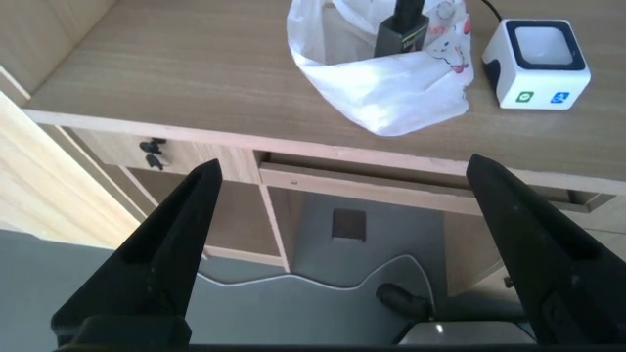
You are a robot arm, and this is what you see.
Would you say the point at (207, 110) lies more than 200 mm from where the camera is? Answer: yes
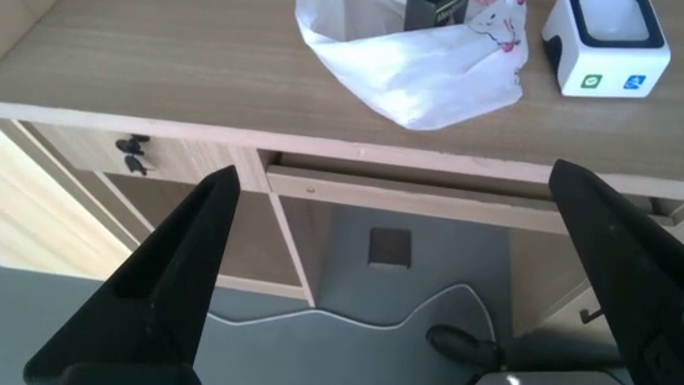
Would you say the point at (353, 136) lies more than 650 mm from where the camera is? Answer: no
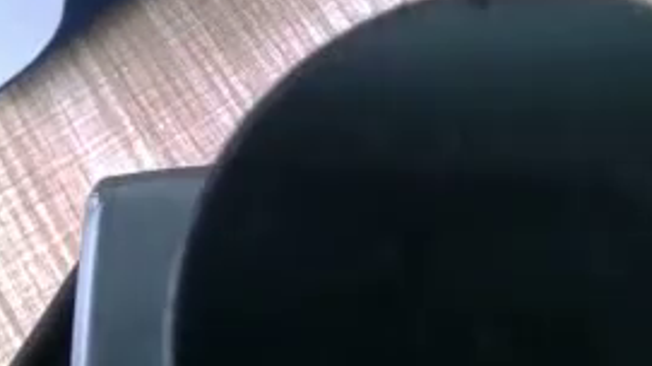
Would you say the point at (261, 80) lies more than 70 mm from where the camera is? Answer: yes
